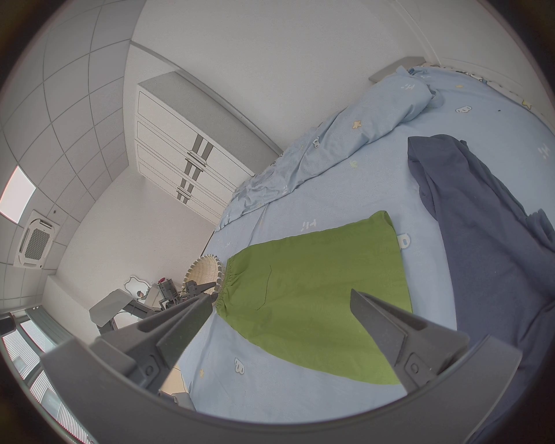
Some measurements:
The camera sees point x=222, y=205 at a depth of 1.967 m.
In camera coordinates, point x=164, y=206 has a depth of 2.864 m.
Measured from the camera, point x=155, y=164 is 1.594 m away.
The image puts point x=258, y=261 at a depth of 0.446 m.
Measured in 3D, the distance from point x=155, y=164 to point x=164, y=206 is 1.605 m.
